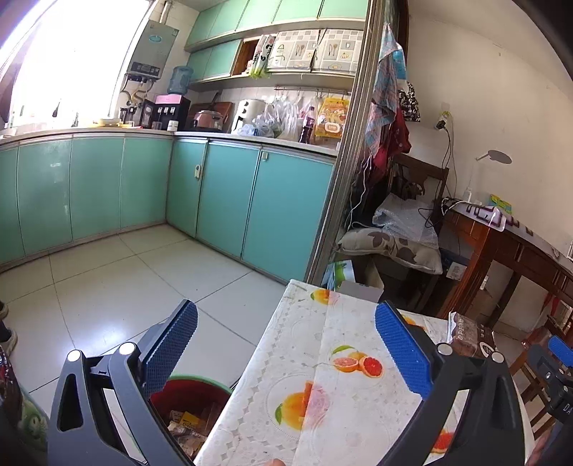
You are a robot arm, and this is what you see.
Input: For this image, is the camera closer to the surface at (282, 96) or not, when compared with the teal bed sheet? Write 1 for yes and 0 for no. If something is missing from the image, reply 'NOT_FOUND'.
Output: NOT_FOUND
Input: Where in the image can you see a green-rimmed red bin? If something is missing from the image, reply 'NOT_FOUND'.
Output: (201, 391)
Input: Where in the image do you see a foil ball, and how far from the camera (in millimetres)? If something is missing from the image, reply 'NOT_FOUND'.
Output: NOT_FOUND
Input: How much further from the lens than the surface at (343, 360) is the surface at (216, 193)? No need to be exact.
Output: 965 millimeters.
Input: The table located at (322, 376) is how far from the camera? No need to be exact. If something is missing from the image, reply 'NOT_FOUND'.
Output: 242 millimeters.
